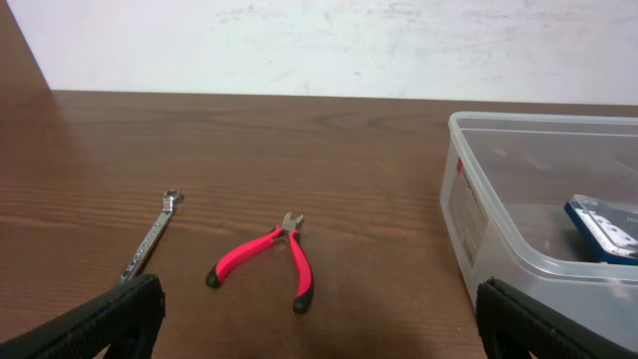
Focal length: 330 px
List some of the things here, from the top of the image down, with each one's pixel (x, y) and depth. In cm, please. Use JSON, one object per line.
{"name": "clear plastic bin", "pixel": [508, 179], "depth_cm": 33.9}
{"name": "silver wrench", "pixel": [171, 197], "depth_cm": 34.2}
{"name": "red pliers", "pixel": [289, 226], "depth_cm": 30.9}

